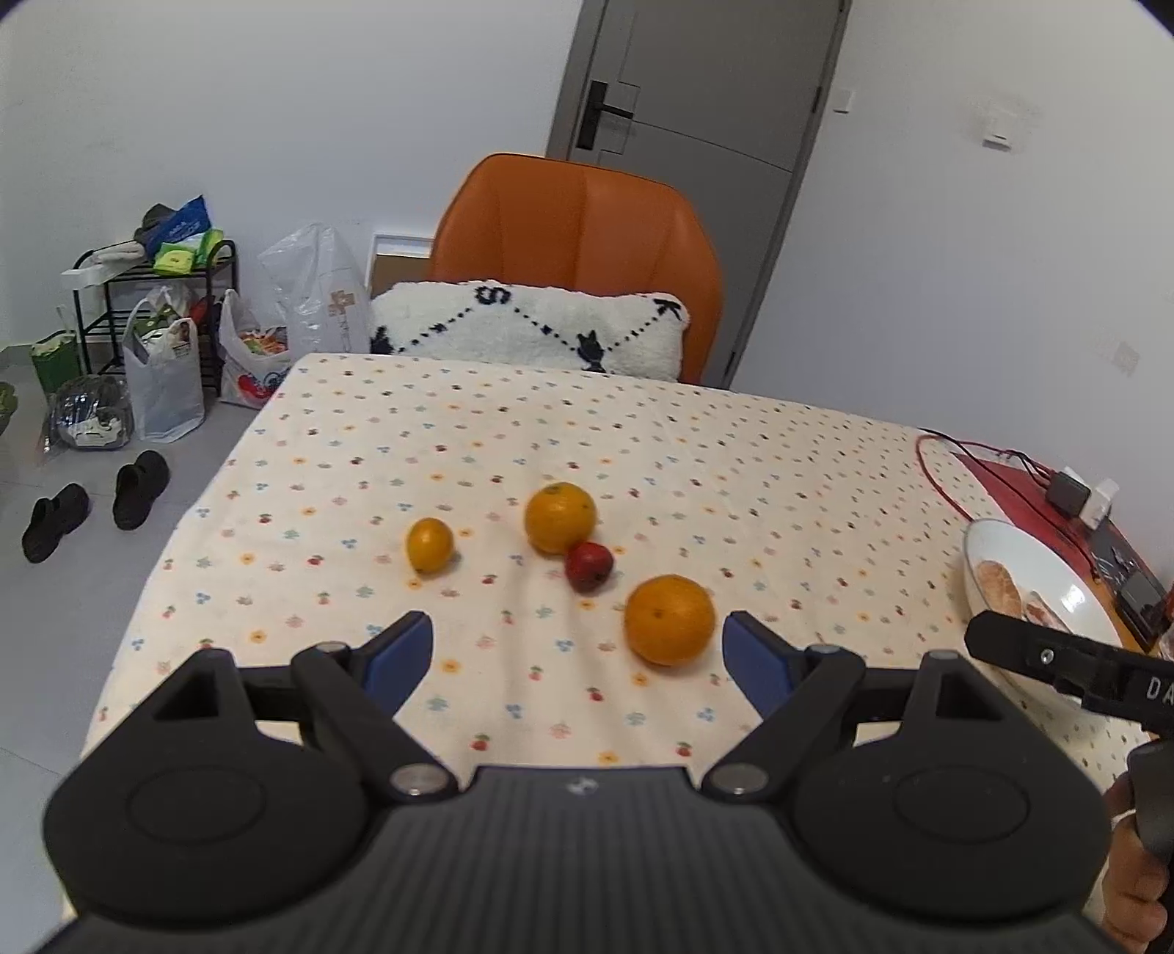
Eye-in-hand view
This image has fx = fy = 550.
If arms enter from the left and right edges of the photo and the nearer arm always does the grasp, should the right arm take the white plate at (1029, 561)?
yes
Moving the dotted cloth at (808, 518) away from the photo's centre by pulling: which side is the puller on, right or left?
right
